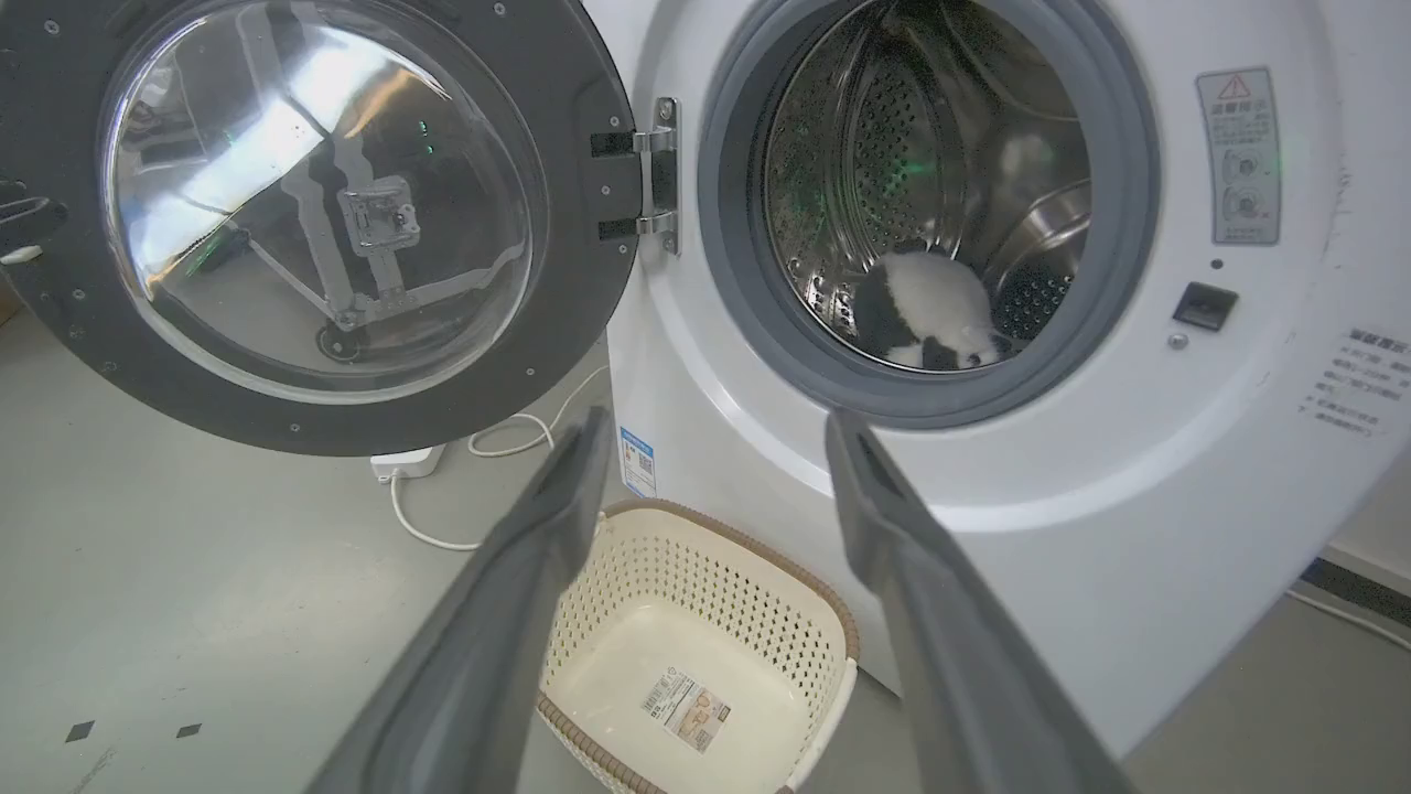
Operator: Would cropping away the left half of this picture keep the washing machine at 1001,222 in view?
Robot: yes
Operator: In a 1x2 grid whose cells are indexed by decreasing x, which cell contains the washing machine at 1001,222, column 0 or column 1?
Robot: column 0
